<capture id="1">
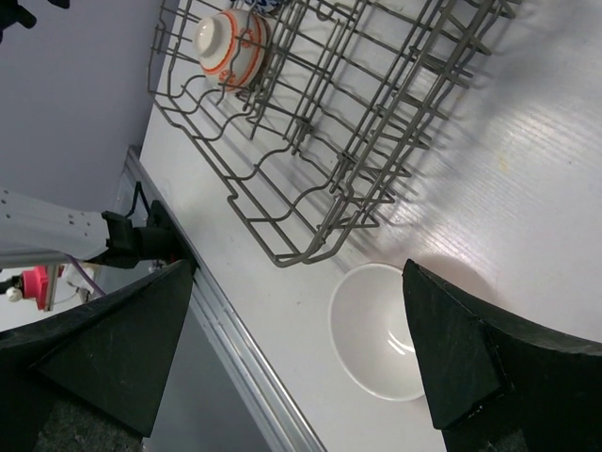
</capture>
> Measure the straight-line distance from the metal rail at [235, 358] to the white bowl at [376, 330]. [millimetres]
About 284 millimetres, straight-line.
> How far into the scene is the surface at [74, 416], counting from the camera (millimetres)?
About 77 millimetres from the camera.
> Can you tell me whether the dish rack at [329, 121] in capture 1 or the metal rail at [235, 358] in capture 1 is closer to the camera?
The closer one is the dish rack.
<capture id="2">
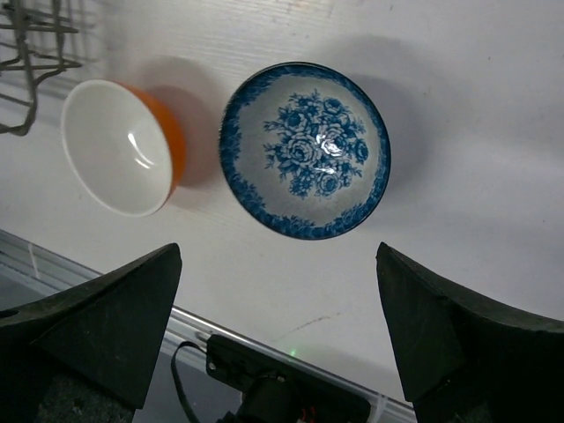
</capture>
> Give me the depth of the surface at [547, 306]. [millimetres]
262 millimetres from the camera.
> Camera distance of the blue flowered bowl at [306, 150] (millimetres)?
I'd say 272 millimetres.
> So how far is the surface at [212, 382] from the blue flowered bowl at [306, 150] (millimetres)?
My estimate is 352 millimetres.
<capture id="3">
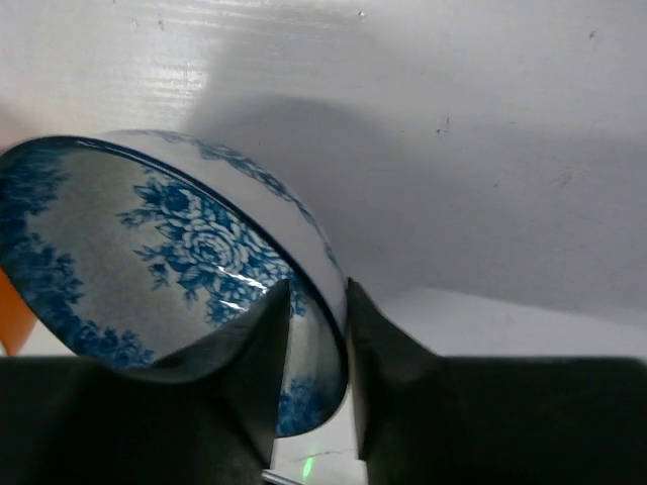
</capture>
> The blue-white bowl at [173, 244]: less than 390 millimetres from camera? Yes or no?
Yes
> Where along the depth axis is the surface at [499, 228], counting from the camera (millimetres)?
Somewhere near 129 millimetres.
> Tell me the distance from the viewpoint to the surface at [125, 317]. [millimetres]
Depth: 158 millimetres.
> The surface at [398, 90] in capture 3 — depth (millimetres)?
113 millimetres from the camera.
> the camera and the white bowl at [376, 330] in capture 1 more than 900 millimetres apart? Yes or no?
No
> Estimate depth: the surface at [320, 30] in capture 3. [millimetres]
Somewhere near 110 millimetres.
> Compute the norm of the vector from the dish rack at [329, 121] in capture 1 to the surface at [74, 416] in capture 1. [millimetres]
It comes to 388 millimetres.
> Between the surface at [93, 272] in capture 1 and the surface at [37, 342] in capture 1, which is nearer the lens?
Looks like the surface at [37, 342] in capture 1.
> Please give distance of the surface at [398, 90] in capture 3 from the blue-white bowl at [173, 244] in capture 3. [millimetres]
Just about 104 millimetres.
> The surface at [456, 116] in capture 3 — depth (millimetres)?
It's 113 millimetres away.
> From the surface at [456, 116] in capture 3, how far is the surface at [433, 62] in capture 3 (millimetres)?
Roughly 16 millimetres.
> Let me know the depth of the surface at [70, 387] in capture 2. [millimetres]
Close to 76 millimetres.
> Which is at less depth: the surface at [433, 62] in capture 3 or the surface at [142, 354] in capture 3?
The surface at [433, 62] in capture 3 is the nearer one.
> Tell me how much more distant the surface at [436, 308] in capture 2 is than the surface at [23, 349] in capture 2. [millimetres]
Something like 23 millimetres.
